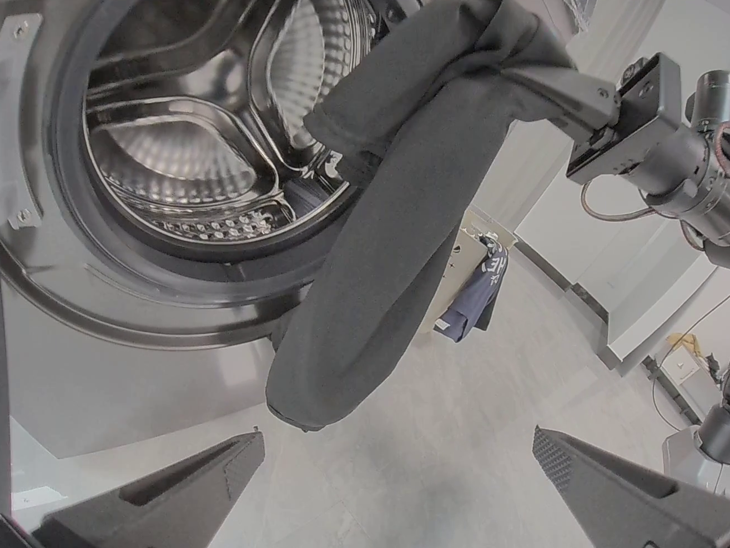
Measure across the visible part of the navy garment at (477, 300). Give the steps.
Actual size ~ 25.8 cm
Edge pixels: (450, 338), (507, 261)
Apparent size = sqrt((507 - 450)**2 + (338 - 261)**2) = 96 px
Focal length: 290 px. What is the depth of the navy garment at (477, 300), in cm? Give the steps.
Distance = focal length * actual size / apparent size = 290 * 25.8 / 96 = 77.9 cm
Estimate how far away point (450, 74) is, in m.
0.151
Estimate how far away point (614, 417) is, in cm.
118.9
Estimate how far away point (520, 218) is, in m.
2.197
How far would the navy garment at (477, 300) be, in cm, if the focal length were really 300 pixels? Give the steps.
Distance = focal length * actual size / apparent size = 300 * 25.8 / 96 = 80.6 cm
